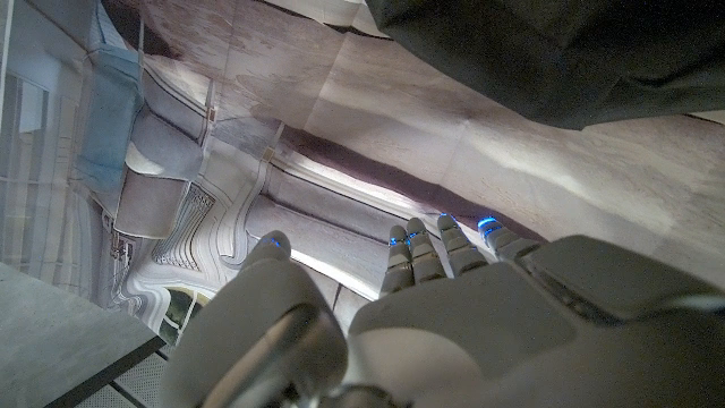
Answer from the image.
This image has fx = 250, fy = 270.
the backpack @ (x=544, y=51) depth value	15.7 cm
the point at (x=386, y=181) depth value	36.6 cm
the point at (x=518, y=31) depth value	16.0 cm
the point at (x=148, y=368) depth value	126.3 cm
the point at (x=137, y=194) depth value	57.9 cm
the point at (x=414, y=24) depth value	17.6 cm
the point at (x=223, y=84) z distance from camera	49.5 cm
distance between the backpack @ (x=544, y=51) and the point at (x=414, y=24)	8.5 cm
